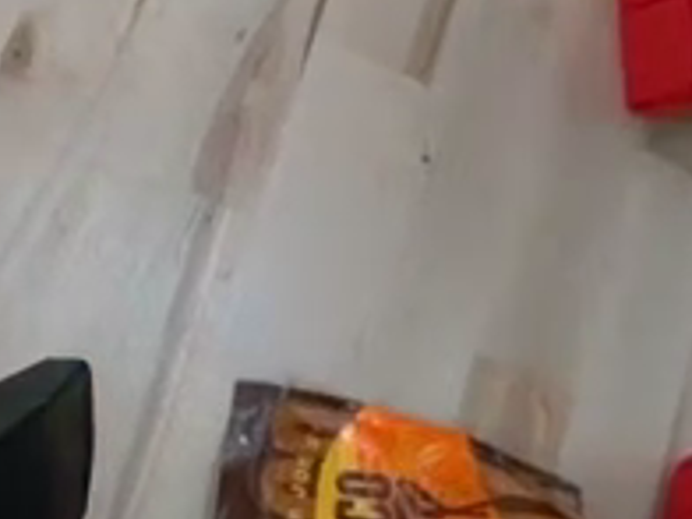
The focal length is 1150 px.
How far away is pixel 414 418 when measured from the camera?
1.241 feet

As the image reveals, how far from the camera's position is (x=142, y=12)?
352 mm

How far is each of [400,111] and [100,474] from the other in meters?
0.150

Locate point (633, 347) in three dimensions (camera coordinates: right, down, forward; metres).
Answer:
(0.105, 0.032, 0.415)

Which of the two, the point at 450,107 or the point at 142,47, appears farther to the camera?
the point at 450,107

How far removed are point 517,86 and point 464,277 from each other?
7.1 centimetres

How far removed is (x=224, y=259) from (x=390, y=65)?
87 mm

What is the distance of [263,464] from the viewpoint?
353 mm

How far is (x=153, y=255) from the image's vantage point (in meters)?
0.350

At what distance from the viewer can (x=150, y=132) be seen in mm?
351

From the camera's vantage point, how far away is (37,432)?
0.093m

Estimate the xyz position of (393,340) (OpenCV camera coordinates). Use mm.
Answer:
(16, 26, 378)

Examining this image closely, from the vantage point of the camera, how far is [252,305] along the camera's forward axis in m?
0.361

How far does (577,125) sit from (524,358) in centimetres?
8.7

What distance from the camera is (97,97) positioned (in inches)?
13.61

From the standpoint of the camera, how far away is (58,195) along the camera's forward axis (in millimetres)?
340

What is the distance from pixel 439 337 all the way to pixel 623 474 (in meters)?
0.089

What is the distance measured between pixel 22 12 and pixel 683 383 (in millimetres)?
264

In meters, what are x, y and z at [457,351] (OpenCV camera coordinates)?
(0.038, 0.031, 0.387)
